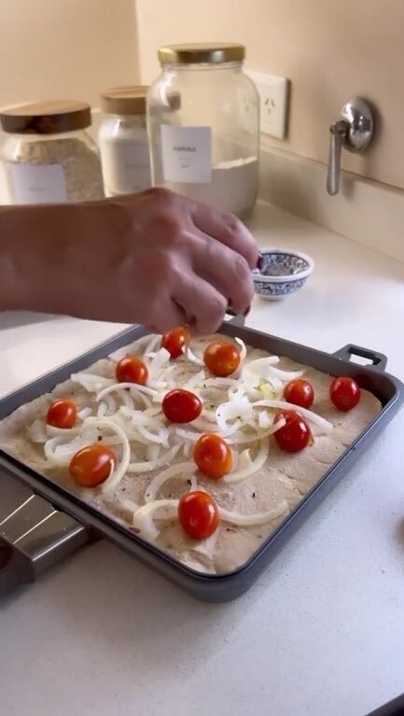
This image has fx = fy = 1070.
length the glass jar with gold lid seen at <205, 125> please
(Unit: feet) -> 0.7 feet
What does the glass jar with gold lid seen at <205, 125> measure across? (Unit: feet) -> 0.5 feet
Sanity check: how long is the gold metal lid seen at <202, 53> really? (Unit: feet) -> 0.4 feet
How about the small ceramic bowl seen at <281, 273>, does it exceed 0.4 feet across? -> no
